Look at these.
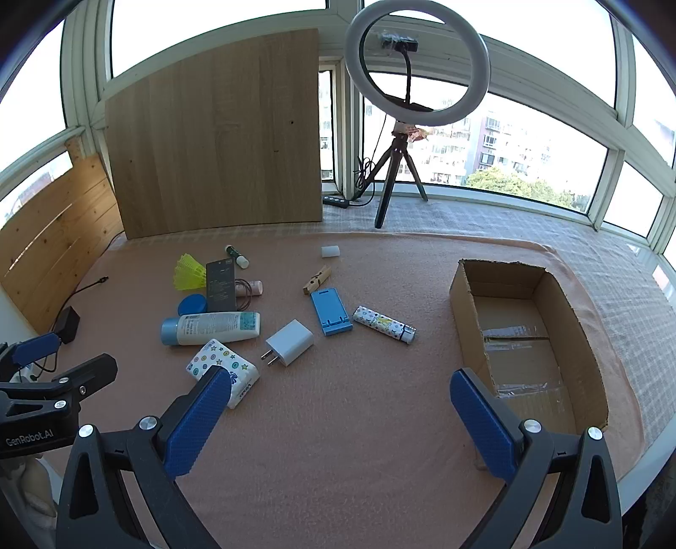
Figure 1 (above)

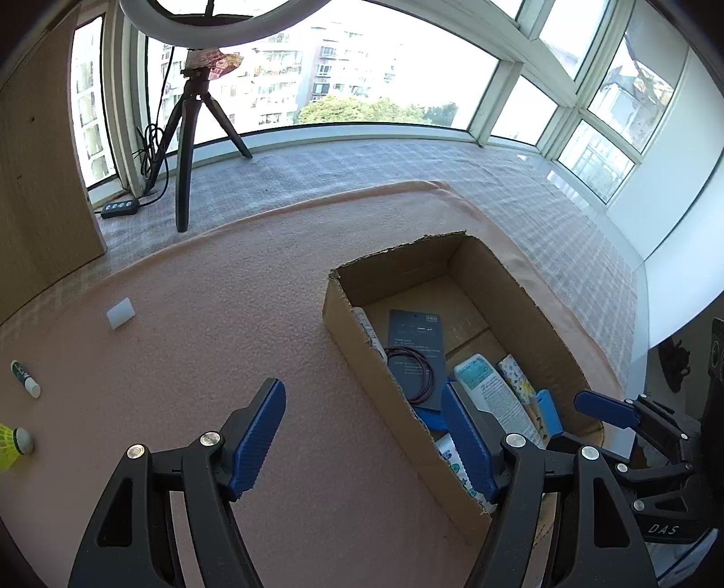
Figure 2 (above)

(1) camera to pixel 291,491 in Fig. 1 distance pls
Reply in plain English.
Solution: From the lens, pixel 291,491 in Fig. 1 is about 19.2 centimetres away.
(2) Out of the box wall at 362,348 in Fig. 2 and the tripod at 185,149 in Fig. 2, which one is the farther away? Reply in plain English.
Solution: Of the two, the box wall at 362,348 in Fig. 2 and the tripod at 185,149 in Fig. 2, the farther is the tripod.
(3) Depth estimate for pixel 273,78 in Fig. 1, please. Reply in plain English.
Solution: Pixel 273,78 in Fig. 1 appears at a camera distance of 34.7 centimetres.
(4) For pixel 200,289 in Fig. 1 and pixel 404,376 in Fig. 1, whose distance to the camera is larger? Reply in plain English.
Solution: Of pixel 200,289 in Fig. 1 and pixel 404,376 in Fig. 1, the more remote from the camera is pixel 200,289 in Fig. 1.
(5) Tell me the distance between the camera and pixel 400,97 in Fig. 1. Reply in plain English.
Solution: From where the picture was taken, pixel 400,97 in Fig. 1 is about 37.3 centimetres away.
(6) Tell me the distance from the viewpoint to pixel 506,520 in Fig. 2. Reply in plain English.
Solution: The camera's distance to pixel 506,520 in Fig. 2 comes out to 4.2 centimetres.
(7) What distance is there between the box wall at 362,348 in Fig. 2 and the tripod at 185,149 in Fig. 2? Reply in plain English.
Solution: Taking depth into account, the box wall at 362,348 in Fig. 2 and the tripod at 185,149 in Fig. 2 are 29.1 centimetres apart.
